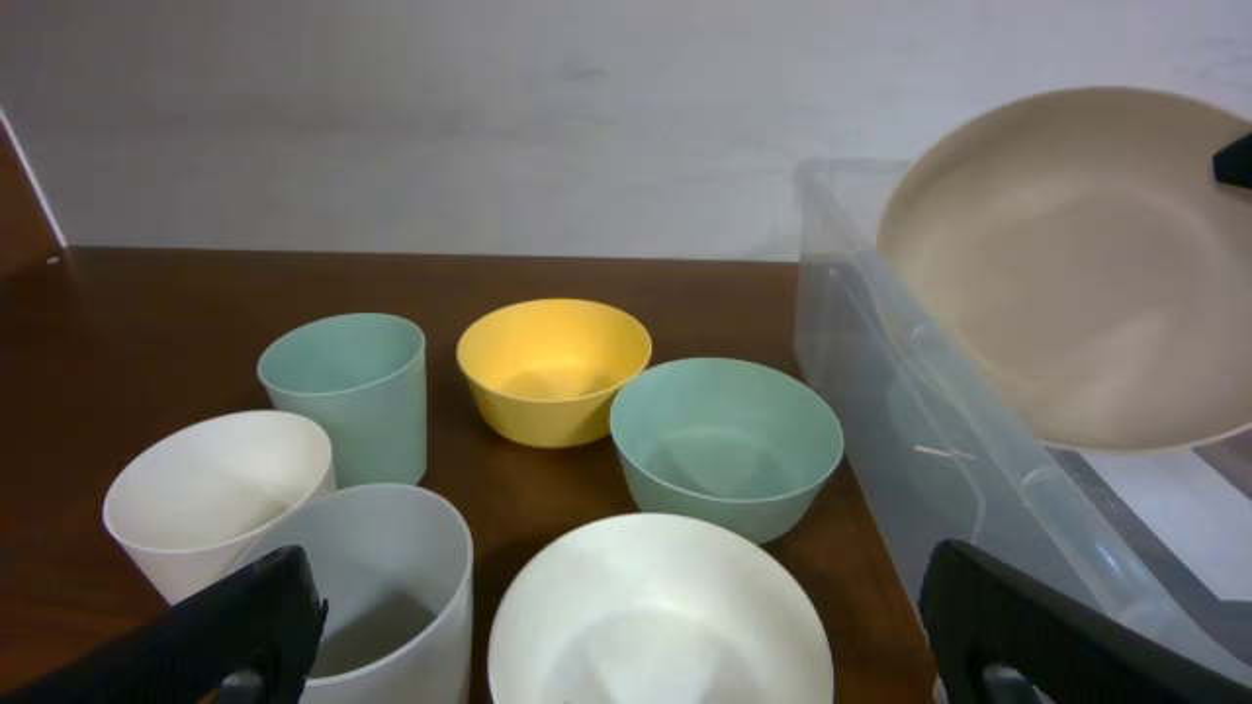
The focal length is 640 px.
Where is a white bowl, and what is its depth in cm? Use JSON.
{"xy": [654, 615], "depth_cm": 27.4}
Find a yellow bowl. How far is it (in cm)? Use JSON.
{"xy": [554, 351], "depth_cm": 44.7}
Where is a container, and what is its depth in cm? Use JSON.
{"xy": [959, 476], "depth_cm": 23.7}
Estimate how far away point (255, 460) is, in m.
0.292
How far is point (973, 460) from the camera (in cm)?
22.4
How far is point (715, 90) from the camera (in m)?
0.546
